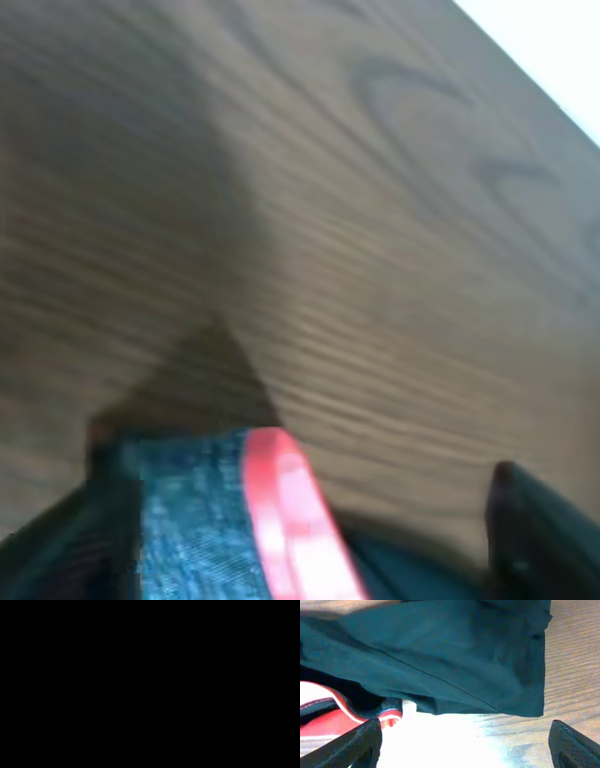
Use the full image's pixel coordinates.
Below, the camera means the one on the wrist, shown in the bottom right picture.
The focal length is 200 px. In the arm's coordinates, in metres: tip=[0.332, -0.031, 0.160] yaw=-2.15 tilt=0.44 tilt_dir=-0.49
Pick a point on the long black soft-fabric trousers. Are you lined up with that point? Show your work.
Long black soft-fabric trousers: pixel (454, 644)
Going straight down, the gripper lands at: (470, 693)
Gap right in the picture: about -0.019 m
Gap up in the picture: about 0.055 m
Picture right, in the arm's axes = (cos(yaw), sin(yaw)) = (cos(-2.15), sin(-2.15)) = (-0.547, -0.837)
Picture up, in the arm's axes = (-sin(yaw), cos(yaw)) = (0.837, -0.547)
Move = gap right * picture right + gap up * picture up = -0.019 * (-0.547, -0.837) + 0.055 * (0.837, -0.547) = (0.056, -0.014) m
Target = tip + move = (0.332, -0.031) + (0.056, -0.014) = (0.388, -0.045) m
Distance to move = sqrt(0.056^2 + (-0.014)^2) = 0.058 m
Lined up (within 0.02 m)? 0.058 >= 0.02, so no
